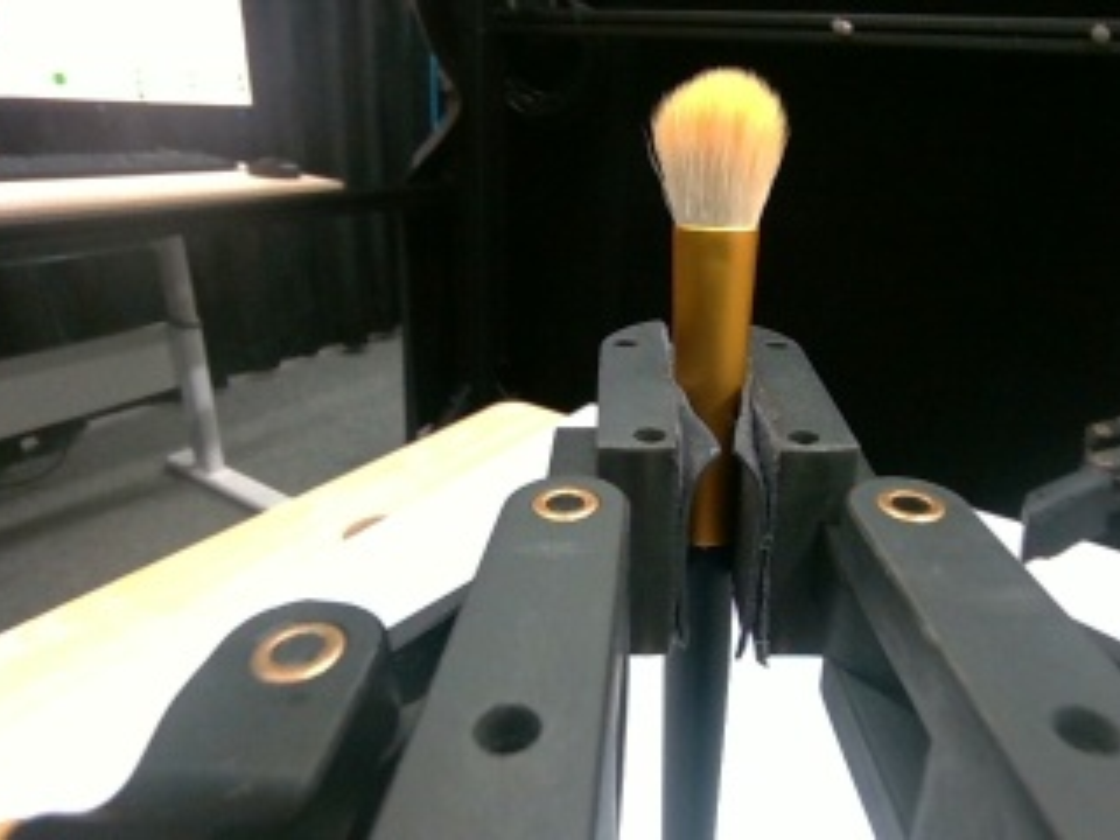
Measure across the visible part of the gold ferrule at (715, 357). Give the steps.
Real size ≈ 4.1 cm
Edges: (715, 229), (715, 544)
Size in the image = 544 − 229 = 315 px
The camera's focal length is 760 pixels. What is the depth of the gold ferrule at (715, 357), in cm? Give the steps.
Distance from the camera = focal length × real size ÷ size in the image = 760 × 4.1 ÷ 315 = 9.9 cm
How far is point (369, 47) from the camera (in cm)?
227.7
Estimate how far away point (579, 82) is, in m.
1.313
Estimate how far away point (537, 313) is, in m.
1.510
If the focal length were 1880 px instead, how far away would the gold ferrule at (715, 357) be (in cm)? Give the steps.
Distance from the camera = focal length × real size ÷ size in the image = 1880 × 4.1 ÷ 315 = 24.5 cm
